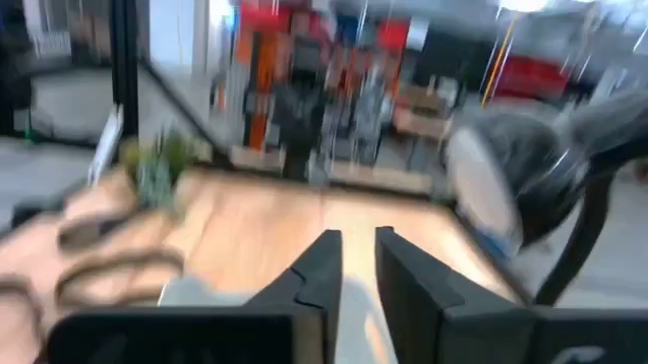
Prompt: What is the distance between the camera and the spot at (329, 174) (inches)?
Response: Around 31.7 in

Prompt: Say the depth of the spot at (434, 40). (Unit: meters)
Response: Around 3.802 m

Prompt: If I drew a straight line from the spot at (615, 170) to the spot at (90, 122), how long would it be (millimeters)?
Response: Around 1019 mm

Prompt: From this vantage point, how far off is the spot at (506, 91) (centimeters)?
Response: Around 363.2 cm

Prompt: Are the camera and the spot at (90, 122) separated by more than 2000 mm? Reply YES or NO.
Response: NO

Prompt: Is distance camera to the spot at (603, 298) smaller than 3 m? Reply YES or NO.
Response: YES

